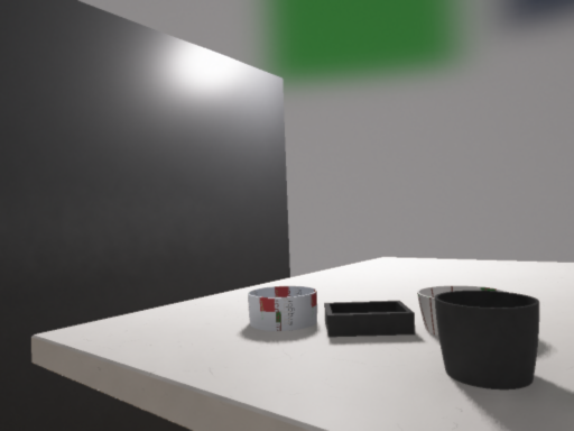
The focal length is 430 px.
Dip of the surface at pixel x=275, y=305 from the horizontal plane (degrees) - 89 deg
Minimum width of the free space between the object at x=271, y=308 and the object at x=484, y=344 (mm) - 148 mm
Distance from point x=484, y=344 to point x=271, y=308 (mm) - 209 mm
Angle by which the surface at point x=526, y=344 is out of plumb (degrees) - 6 deg
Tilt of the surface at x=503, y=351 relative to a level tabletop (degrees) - 84 deg
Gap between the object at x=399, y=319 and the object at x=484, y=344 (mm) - 71 mm
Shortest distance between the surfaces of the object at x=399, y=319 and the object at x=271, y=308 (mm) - 7 mm
